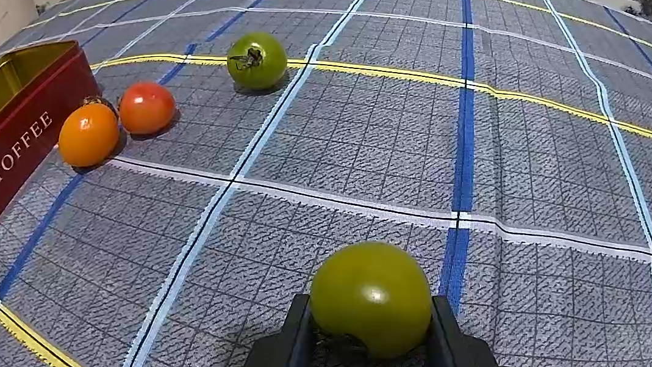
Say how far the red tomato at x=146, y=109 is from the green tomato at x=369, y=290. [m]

about 0.167 metres

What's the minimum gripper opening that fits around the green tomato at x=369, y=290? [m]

about 0.036 metres

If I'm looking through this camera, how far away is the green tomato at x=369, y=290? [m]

about 0.100 metres

